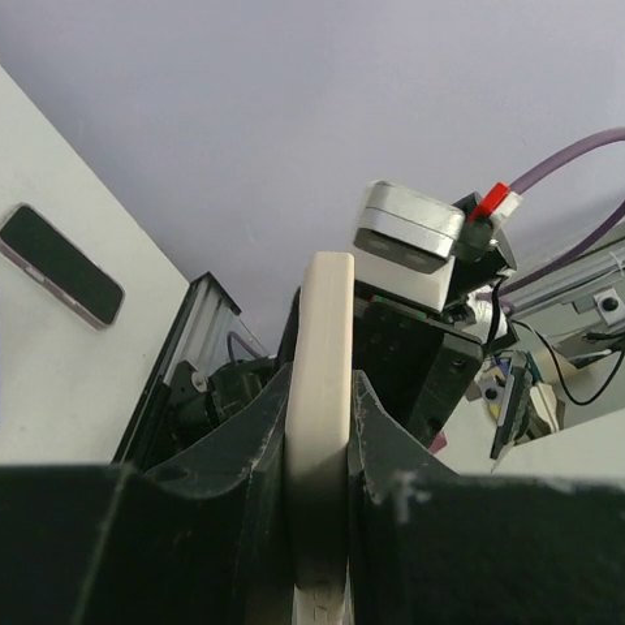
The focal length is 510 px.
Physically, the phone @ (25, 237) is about 15 cm in length.
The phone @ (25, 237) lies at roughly 52 cm from the camera.
